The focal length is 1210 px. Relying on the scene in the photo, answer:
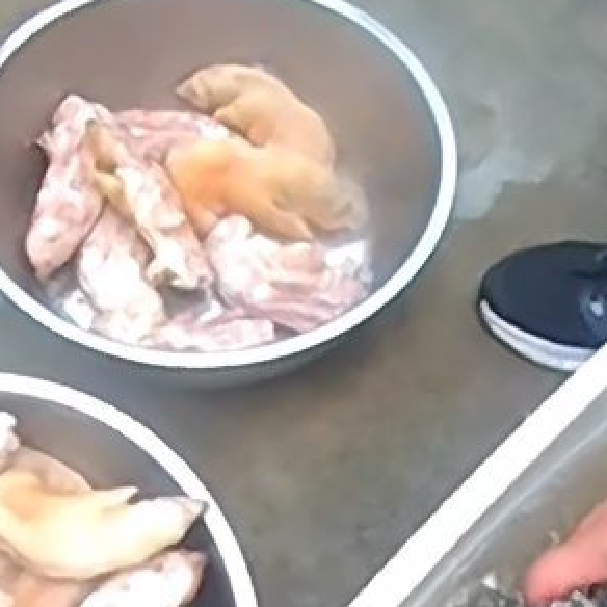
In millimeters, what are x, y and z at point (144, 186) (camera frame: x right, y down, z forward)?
(-129, -95, 975)

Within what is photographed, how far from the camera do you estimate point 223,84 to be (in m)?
1.064

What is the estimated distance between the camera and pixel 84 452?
0.826 m

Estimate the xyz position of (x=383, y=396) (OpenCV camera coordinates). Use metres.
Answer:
(0.063, 0.073, 0.968)

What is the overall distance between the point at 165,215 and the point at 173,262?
0.040 meters

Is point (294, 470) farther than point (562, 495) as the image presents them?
Yes

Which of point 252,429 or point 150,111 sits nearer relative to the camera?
point 252,429

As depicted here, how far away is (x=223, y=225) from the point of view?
3.333ft

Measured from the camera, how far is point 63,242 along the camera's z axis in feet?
3.239

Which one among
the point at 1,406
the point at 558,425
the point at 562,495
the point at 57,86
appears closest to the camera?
the point at 558,425

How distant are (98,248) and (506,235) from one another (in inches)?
13.85

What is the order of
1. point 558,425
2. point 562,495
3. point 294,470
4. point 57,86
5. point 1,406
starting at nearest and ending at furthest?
point 558,425, point 562,495, point 1,406, point 294,470, point 57,86

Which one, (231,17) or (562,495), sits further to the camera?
(231,17)

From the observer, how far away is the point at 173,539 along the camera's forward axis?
0.752 metres

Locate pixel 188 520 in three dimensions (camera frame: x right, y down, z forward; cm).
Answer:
(-7.2, 13.6, 75.6)

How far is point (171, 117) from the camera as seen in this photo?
1.061 meters

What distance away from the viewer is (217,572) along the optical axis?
2.484 ft

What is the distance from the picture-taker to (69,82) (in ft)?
3.370

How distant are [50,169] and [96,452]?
0.286m

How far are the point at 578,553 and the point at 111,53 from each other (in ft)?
1.994

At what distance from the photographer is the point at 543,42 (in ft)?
3.789

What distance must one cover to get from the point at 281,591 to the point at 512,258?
0.331 metres

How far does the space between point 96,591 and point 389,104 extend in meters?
0.538
